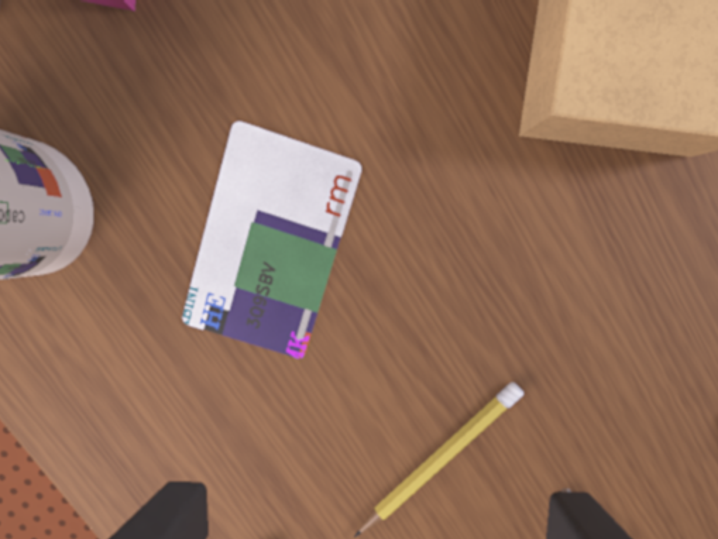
Relative to where the jaws point in the wrist view, the box located at 650,72 is 11 cm up.
My fingers reach the card once I move 5 cm left, 6 cm up and 12 cm forward.
Straight-line range from the fingertips to the pencil: 12 cm.
